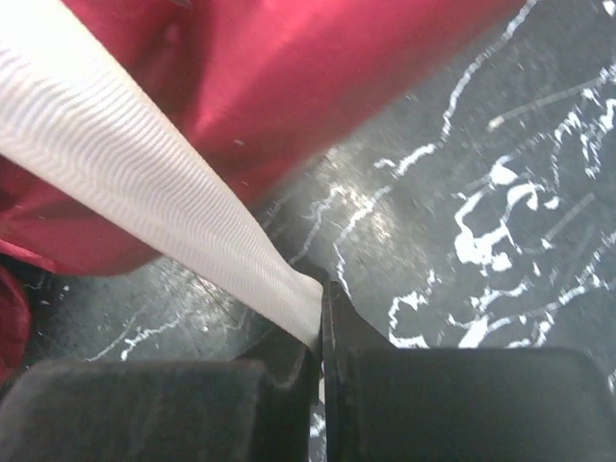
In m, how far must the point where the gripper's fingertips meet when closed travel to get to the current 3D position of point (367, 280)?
0.024

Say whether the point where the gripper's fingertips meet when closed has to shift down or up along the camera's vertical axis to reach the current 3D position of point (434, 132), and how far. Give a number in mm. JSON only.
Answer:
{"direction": "up", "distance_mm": 56}

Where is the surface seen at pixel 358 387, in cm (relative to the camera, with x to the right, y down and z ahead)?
(0.5, 1.5, 3.8)

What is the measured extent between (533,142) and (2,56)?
161 millimetres

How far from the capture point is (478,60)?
0.150 m

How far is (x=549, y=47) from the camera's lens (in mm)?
151

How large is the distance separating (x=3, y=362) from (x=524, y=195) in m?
0.190

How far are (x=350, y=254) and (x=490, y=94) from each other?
7.9 centimetres

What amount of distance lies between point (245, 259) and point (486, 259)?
0.110 m

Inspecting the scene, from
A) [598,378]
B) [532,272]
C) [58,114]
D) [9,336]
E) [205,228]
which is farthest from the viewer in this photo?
[532,272]

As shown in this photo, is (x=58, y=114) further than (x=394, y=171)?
No

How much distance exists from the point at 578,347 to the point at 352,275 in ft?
0.333

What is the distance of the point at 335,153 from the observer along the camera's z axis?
15.1 centimetres

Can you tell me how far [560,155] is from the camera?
0.512 ft

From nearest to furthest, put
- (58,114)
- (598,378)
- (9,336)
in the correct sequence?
(598,378)
(58,114)
(9,336)

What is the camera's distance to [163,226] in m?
0.069

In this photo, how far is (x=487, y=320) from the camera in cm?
16.2

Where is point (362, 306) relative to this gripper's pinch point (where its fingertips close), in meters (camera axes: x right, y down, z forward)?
(0.021, 0.010, 0.009)

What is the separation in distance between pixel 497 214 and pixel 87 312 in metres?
0.156

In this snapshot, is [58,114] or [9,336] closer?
[58,114]

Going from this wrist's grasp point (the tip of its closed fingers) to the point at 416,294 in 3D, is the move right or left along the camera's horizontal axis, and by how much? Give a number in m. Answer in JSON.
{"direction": "right", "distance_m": 0.042}

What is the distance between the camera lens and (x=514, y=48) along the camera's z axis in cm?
15.0

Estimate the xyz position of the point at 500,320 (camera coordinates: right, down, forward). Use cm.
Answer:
(7.7, 3.6, 16.3)

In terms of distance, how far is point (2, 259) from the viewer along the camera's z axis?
147 millimetres

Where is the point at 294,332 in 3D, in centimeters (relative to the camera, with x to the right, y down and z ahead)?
(-0.3, 2.3, 9.4)

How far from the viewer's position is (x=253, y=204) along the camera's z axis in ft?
0.494

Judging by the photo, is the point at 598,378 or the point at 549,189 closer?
the point at 598,378
